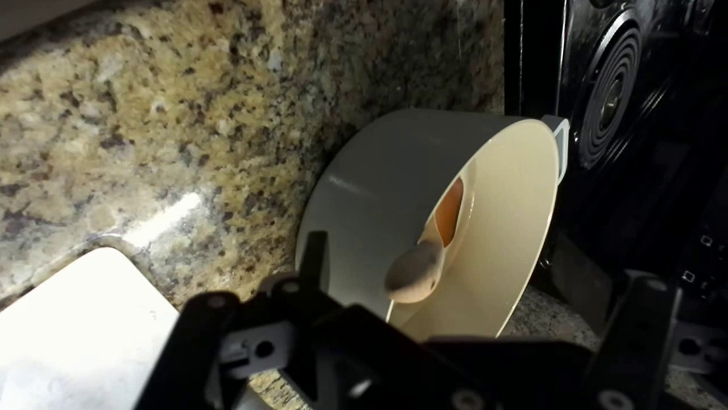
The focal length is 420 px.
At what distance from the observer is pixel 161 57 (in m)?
0.206

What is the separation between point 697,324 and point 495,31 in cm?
36.9

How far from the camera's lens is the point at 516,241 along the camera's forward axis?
42.3cm

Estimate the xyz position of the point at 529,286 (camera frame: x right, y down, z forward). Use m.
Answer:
(0.275, 0.136, 0.706)

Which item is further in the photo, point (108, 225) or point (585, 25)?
point (585, 25)

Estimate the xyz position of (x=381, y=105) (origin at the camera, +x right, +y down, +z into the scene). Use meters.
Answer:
(0.012, -0.081, 0.334)

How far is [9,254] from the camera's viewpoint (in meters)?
0.190

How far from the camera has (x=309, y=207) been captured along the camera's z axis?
0.303 m

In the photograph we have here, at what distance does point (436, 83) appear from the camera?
0.377 meters

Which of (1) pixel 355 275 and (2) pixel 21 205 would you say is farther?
(1) pixel 355 275

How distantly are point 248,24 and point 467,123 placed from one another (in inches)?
5.89

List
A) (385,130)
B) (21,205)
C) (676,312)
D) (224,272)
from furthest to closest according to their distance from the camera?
(385,130)
(224,272)
(21,205)
(676,312)

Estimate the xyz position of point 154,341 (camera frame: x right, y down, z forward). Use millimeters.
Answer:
(-134, 86, 264)

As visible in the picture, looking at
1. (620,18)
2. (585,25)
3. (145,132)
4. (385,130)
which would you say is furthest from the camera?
(620,18)

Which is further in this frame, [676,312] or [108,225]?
[108,225]

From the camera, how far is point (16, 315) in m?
0.202

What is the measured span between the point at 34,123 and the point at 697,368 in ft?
0.841

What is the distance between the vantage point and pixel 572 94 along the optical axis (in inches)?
18.65

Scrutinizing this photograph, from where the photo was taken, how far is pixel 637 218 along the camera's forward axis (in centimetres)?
65.5

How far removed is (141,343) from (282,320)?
19.8cm

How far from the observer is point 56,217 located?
0.198m

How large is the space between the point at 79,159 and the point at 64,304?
0.079 meters

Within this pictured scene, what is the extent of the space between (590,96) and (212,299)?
52.7 centimetres
